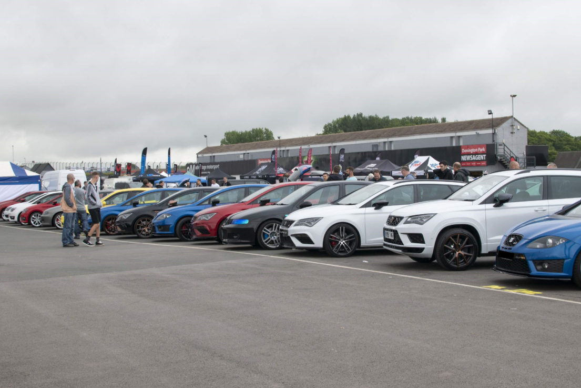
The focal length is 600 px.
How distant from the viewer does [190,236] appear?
58.9ft

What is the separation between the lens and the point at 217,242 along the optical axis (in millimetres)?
17354

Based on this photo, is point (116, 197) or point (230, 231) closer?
point (230, 231)

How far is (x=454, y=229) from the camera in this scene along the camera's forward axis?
10.5 m

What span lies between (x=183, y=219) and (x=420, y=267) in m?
8.94

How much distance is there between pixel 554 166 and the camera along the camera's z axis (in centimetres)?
1356

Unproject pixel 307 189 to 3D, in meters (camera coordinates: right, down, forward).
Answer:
(0.42, -0.12, 15.05)

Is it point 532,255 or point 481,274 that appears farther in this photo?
point 481,274

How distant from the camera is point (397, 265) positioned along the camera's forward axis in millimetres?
11324

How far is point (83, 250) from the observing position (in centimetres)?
1549

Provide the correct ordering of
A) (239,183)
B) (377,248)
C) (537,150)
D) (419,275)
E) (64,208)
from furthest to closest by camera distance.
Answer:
(537,150), (239,183), (64,208), (377,248), (419,275)

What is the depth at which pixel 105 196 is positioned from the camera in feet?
79.2

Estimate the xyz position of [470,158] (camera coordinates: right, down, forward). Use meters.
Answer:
(15.77, -3.13, 52.83)

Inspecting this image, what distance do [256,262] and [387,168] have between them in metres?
28.2

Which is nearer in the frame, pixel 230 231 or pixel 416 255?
pixel 416 255

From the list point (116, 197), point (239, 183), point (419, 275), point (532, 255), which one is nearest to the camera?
point (532, 255)

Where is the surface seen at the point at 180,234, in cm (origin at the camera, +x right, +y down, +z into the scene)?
(-327, 120, 1798)

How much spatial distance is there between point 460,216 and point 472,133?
55.3 meters

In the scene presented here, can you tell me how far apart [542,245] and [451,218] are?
2.25 m

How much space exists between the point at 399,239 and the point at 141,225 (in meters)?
11.2

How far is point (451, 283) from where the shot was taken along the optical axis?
9113mm

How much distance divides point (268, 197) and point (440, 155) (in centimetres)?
4055

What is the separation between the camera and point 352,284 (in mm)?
9104
